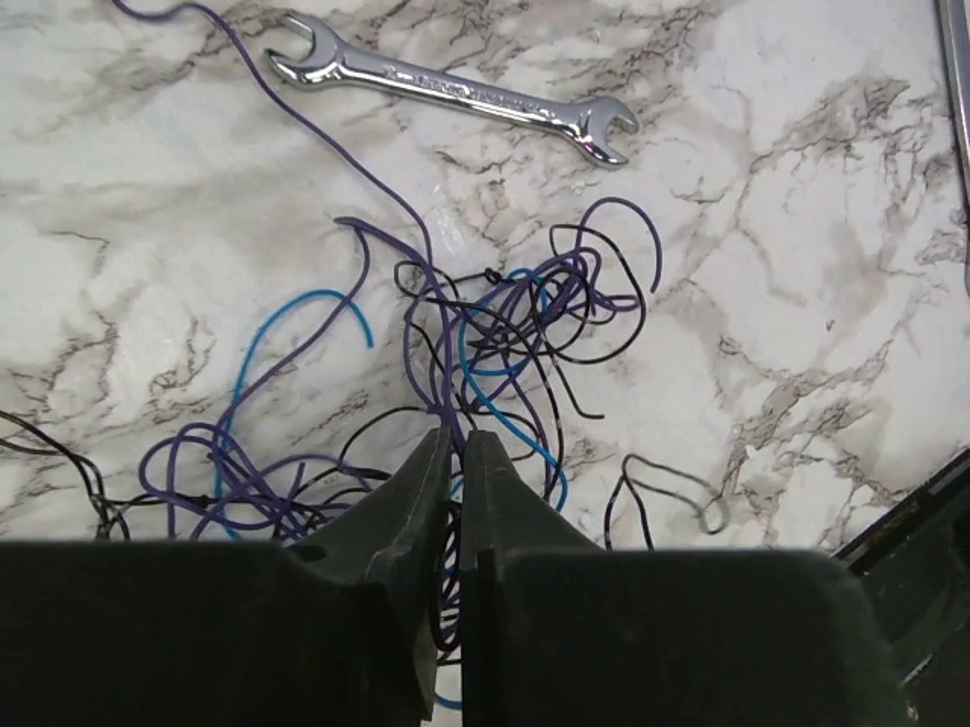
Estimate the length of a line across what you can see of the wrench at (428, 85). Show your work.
Real size ~ 12.2 cm
Edges: (308, 53), (606, 133)
Size in the image = sqrt((606 - 308)**2 + (133 - 53)**2) = 309 px
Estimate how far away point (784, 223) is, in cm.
29.3
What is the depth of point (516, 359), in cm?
23.4
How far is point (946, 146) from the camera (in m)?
0.34
